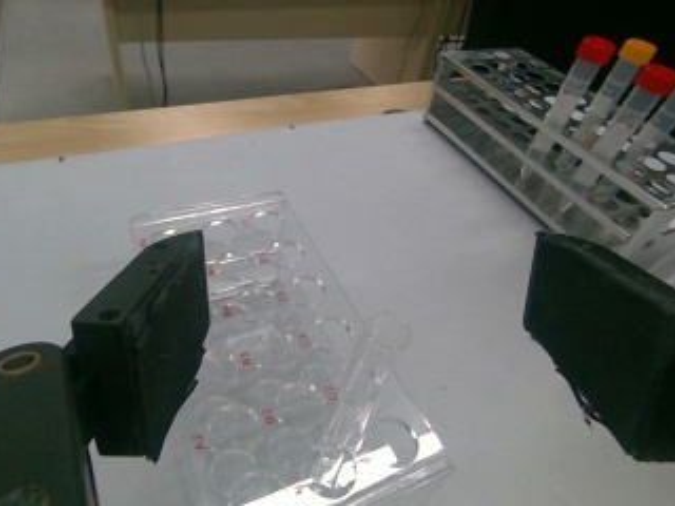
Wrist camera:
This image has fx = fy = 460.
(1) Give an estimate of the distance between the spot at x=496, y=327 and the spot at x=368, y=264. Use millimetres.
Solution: Approx. 92 mm.
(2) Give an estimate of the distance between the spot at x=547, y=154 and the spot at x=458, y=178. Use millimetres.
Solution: Approx. 74 mm.
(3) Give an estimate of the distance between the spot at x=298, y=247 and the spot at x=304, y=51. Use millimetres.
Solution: Approx. 2391 mm.
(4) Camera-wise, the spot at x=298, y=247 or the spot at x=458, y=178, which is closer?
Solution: The spot at x=298, y=247.
